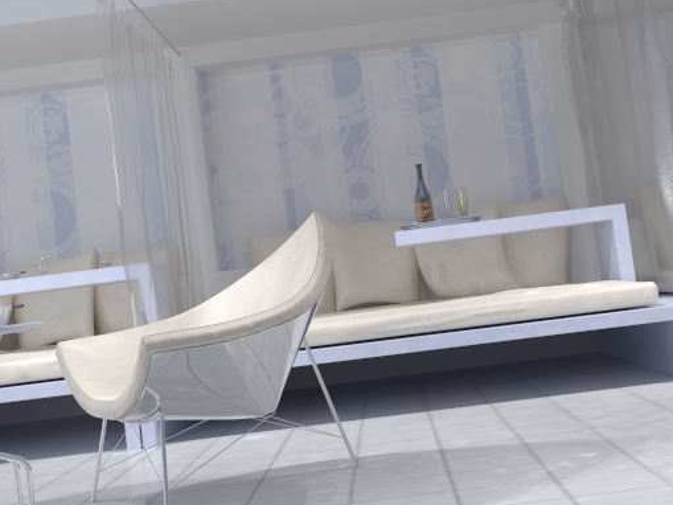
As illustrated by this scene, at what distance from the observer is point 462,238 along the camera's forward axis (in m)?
5.47

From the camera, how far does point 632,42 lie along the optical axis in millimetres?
5069

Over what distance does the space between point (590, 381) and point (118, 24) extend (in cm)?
258

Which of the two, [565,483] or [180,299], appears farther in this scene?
[180,299]

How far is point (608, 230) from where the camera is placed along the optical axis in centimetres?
548

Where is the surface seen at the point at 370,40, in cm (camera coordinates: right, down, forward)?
(20, -121, 665)

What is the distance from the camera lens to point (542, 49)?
6.69 meters

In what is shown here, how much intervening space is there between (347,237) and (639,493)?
3.99m

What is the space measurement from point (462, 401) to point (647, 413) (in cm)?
117

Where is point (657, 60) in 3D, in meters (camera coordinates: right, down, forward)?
(1.29, -0.77, 4.66)

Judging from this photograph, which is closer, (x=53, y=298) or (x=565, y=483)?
(x=565, y=483)

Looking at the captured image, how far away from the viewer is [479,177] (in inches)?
268

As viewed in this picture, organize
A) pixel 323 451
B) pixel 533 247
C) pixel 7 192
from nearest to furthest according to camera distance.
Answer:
pixel 323 451, pixel 533 247, pixel 7 192

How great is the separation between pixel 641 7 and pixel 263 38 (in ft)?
8.67

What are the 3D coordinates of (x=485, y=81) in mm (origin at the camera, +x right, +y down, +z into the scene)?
(875, -1004, 6812)

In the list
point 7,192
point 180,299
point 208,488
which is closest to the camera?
point 208,488

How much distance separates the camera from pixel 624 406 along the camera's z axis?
160 inches

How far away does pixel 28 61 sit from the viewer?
21.6 feet

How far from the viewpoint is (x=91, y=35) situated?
6130 mm

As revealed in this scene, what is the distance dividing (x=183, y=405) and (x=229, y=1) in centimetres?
322

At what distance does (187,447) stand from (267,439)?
320 mm

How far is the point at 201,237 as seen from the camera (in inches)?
262

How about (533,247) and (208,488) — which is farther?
(533,247)
